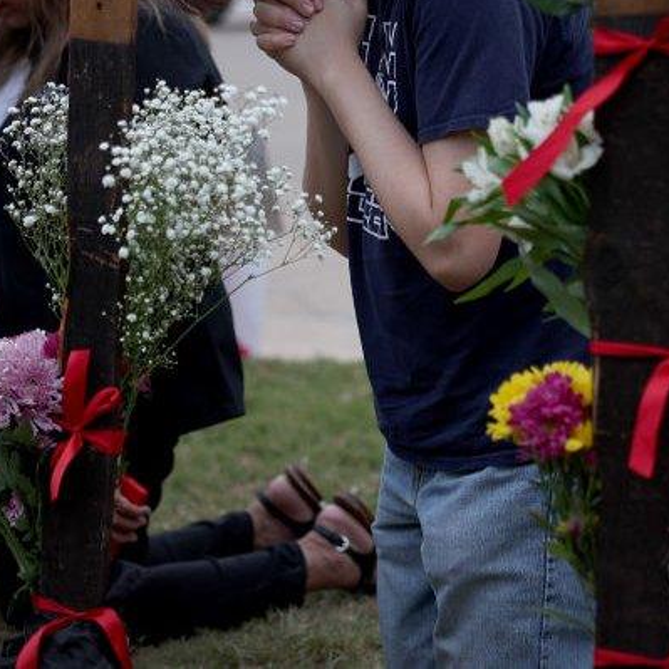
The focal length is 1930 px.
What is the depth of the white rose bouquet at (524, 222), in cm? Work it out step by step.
Edges: (567, 93), (567, 324)
Physical span ≈ 24.3 cm
Apparent span = 324 − 93 = 231 px
Depth = focal length × physical span ÷ apparent span = 1930 × 24.3 ÷ 231 = 203.0 cm
